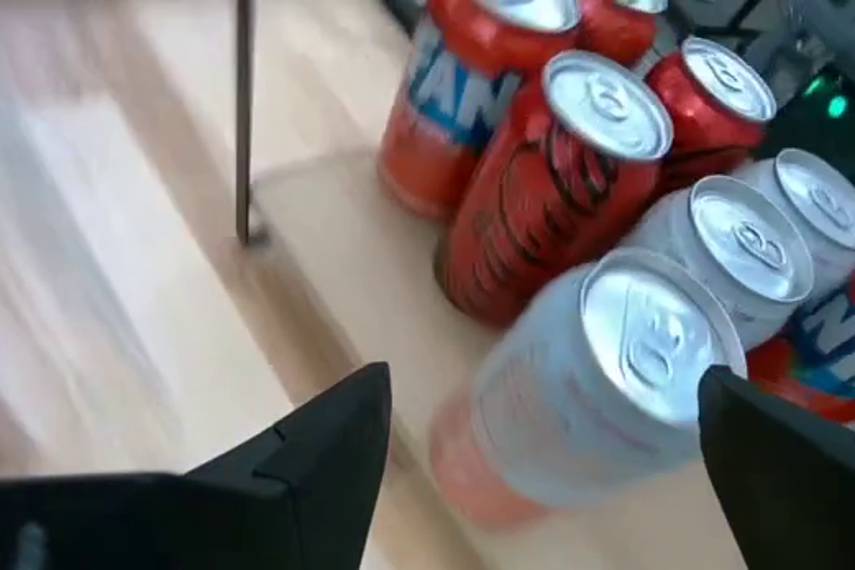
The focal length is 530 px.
To line up on the wooden board at pixel (652, 541), the camera view shows the gripper should go down.
Lining my fingers up with the wooden board at pixel (652, 541) takes a sideways move of 0.061 m right.
The alignment correction needed for the silver Diet Coke can at pixel (795, 178) in the tool frame is 0.113 m right and 0.025 m up.
